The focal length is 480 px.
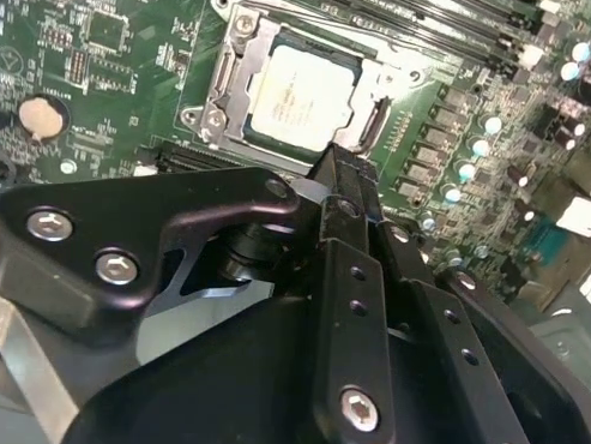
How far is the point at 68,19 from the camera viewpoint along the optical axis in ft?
0.69

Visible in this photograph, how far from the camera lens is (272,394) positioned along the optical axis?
0.230 feet

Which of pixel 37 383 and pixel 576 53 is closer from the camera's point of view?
pixel 37 383

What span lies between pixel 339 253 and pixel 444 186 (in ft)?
0.56

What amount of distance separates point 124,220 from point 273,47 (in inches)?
6.00

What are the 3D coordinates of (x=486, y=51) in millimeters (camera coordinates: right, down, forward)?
(89, -80, 214)

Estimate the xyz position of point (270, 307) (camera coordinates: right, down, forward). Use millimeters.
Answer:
(-4, 15, 87)

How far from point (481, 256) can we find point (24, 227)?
25.3 cm

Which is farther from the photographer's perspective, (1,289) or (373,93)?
(373,93)

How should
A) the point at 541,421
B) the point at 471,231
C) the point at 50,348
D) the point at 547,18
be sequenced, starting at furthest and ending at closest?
the point at 471,231
the point at 547,18
the point at 541,421
the point at 50,348

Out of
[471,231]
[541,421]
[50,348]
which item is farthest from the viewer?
[471,231]

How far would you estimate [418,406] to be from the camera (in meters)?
0.08

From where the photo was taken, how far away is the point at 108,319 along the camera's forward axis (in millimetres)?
69

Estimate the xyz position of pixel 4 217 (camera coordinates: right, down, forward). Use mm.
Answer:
(-42, -1, 70)

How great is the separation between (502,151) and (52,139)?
0.754ft

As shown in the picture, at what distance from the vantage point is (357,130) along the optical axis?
230 millimetres

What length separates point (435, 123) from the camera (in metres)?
0.23

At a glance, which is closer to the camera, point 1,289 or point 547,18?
point 1,289

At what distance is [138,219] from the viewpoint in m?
0.08

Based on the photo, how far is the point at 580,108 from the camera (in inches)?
9.03

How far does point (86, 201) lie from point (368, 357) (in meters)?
0.05

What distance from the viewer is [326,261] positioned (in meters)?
0.10

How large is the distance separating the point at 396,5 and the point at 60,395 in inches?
7.85
